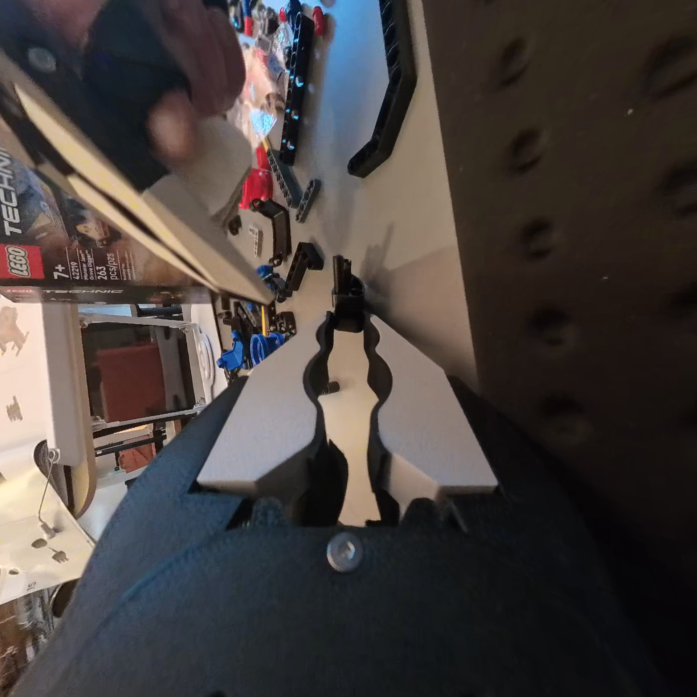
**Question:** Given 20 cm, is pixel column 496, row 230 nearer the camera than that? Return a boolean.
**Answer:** True

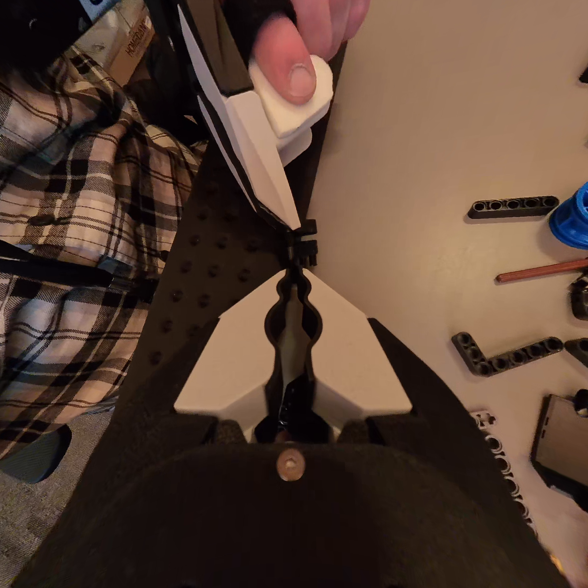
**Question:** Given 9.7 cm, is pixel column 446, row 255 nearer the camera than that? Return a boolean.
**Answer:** False

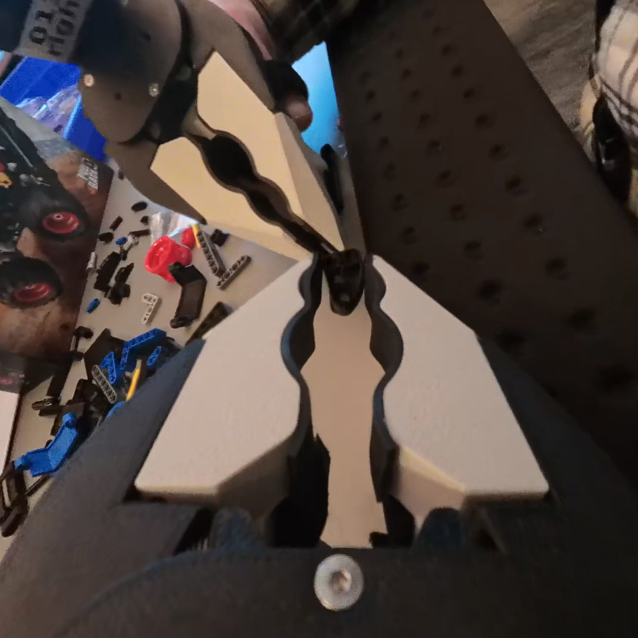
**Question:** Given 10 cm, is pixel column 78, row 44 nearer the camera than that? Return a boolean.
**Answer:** False

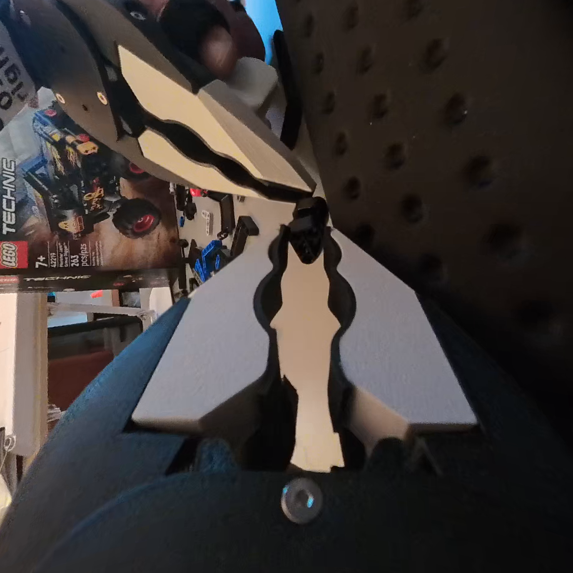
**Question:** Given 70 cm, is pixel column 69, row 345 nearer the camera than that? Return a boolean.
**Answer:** False

